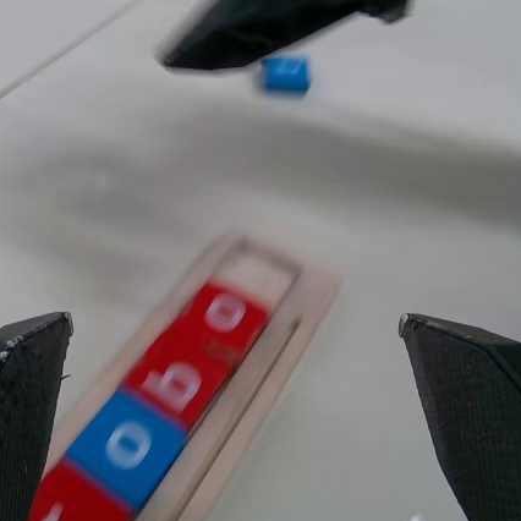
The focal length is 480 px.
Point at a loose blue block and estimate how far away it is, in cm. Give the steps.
Pixel: (288, 73)
Endpoints: (263, 75), (310, 75)
Size in pixels = 310 − 263 = 47 px
Actual size ≈ 3.0 cm
Depth = focal length × actual size / size in pixels = 480 × 3.0 / 47 = 30.6 cm
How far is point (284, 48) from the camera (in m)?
0.168
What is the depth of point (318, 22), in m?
0.165
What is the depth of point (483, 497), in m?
0.075
